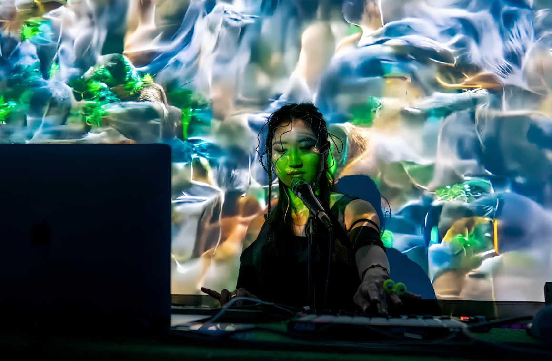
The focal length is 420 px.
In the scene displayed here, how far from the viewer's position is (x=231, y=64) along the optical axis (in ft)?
9.13

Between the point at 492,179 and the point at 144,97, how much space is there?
2.26 meters

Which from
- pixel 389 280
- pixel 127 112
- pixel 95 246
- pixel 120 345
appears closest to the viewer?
pixel 120 345

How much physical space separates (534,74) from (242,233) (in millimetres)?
1968

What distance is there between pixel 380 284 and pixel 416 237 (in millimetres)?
1670

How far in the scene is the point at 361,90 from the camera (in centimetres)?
260

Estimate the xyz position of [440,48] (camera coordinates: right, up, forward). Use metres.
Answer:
(1.00, 0.80, 2.57)

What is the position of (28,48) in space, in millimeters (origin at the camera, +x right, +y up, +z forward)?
(-1796, 957, 3046)

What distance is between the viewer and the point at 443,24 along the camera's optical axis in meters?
2.58

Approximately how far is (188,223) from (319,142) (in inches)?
50.5

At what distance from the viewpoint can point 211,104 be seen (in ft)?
9.11

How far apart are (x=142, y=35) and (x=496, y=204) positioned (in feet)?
8.32

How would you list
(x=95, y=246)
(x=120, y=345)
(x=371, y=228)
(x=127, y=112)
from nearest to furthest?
(x=120, y=345) → (x=95, y=246) → (x=371, y=228) → (x=127, y=112)

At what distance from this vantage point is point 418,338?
548 millimetres

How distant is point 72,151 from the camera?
62cm

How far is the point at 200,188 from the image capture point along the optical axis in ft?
8.92

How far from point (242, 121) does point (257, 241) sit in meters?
1.10

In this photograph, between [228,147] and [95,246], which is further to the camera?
[228,147]

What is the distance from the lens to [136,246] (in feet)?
1.95

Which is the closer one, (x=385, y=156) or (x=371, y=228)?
(x=371, y=228)

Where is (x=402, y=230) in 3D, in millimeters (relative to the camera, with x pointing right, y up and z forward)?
(752, -298, 2478)

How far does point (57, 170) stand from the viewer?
0.61 meters

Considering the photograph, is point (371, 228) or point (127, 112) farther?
point (127, 112)
